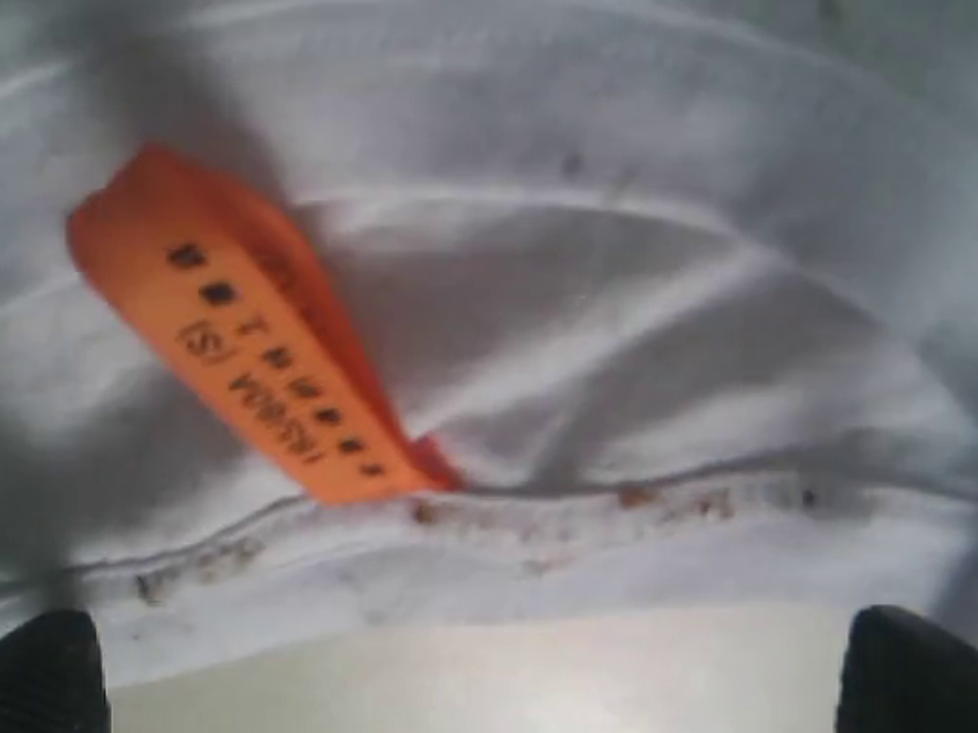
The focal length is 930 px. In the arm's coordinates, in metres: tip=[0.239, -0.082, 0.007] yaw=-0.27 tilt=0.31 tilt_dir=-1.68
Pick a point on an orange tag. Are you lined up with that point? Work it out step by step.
Orange tag: at (195, 259)
Where the gripper would land: (473, 606)
Offset right in the image ≈ -0.028 m
Offset up in the image ≈ 0.058 m
Image right, in the arm's axes = (cos(yaw), sin(yaw)) = (cos(-0.27), sin(-0.27)) = (0.964, -0.267)
Image up, in the arm's axes = (-sin(yaw), cos(yaw)) = (0.267, 0.964)
Move = offset right × image right + offset up × image up = -0.028 × (0.964, -0.267) + 0.058 × (0.267, 0.964) = (-0.012, 0.063) m
Goal = tip + move = (0.239, -0.082) + (-0.012, 0.063) = (0.227, -0.019) m
Distance to move = √((-0.012)² + 0.063²) = 0.064 m
Lined up (within 0.02 m)? 0.064 ≥ 0.02, so no
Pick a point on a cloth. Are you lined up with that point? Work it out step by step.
Cloth: at (707, 272)
Where the gripper would land: (473, 606)
Offset right in the image ≈ 0.024 m
Offset up in the image ≈ 0.052 m
Image right, in the arm's axes = (cos(yaw), sin(yaw)) = (cos(-0.27), sin(-0.27)) = (0.964, -0.267)
Image up, in the arm's axes = (-sin(yaw), cos(yaw)) = (0.267, 0.964)
Move = offset right × image right + offset up × image up = 0.024 × (0.964, -0.267) + 0.052 × (0.267, 0.964) = (0.037, 0.044) m
Goal = tip + move = (0.239, -0.082) + (0.037, 0.044) = (0.276, -0.038) m
Distance to move = √(0.037² + 0.044²) = 0.057 m
Lined up (within 0.02 m)? 0.057 ≥ 0.02, so no
